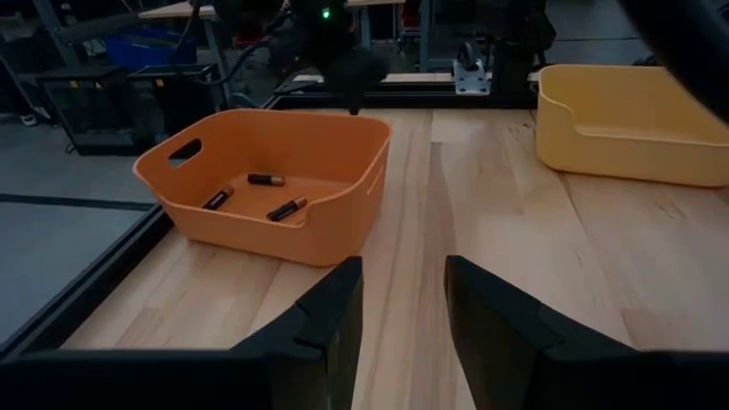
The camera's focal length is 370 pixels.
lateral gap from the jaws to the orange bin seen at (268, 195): left 117mm
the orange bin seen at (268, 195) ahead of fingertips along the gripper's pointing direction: 279mm
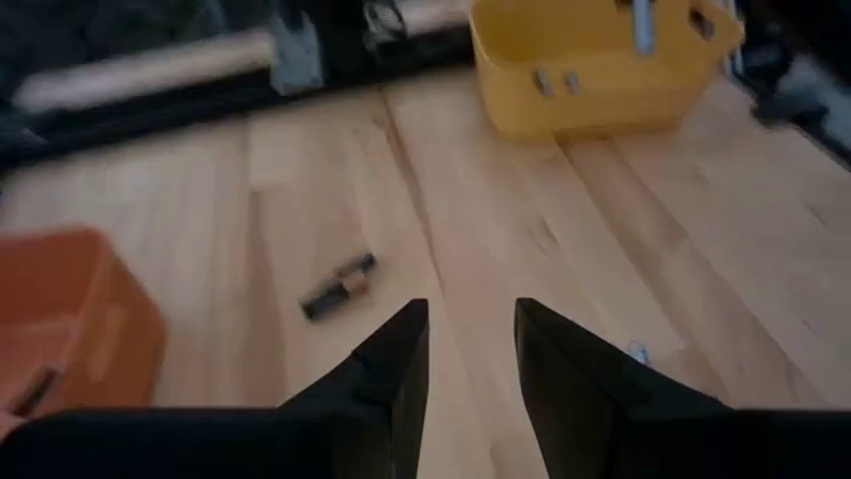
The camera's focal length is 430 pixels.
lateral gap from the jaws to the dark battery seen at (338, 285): left 73mm
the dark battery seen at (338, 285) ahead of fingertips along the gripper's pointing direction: 174mm
